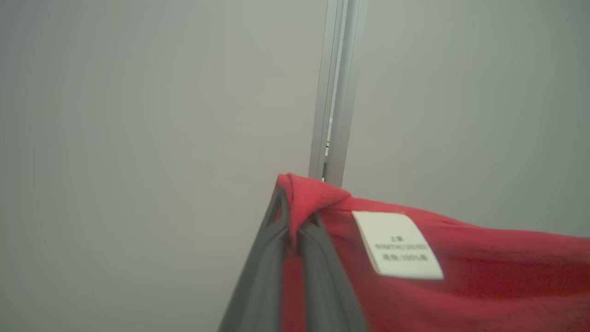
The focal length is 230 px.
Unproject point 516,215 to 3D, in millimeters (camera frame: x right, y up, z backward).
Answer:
(634, -106, -620)

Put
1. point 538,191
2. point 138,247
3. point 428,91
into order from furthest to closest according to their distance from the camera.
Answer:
point 538,191 → point 428,91 → point 138,247

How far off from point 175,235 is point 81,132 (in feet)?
0.758

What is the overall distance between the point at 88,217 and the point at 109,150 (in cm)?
12.8

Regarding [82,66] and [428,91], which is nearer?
[82,66]

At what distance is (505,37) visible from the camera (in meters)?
0.476

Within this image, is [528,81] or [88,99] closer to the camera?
[88,99]

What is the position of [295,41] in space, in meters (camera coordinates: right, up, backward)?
(0.002, 0.243, -0.398)

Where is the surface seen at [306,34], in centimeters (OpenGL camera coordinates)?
(2.1, 25.7, -40.0)

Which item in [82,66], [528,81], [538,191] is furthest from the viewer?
[538,191]

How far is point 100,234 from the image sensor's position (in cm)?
39.5

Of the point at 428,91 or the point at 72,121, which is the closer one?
the point at 72,121

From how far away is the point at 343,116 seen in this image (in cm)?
45.6

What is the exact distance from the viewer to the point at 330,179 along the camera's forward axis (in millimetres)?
480

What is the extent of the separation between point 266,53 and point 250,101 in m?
0.088

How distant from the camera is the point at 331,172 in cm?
47.8

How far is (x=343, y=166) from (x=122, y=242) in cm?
44.8

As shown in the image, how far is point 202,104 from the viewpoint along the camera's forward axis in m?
0.388

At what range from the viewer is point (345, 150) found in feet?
1.553

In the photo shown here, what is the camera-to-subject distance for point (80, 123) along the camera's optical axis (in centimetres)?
35.2

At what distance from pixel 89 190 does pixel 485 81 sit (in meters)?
0.841

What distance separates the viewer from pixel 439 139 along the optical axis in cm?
51.5

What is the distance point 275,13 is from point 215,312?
0.595 metres
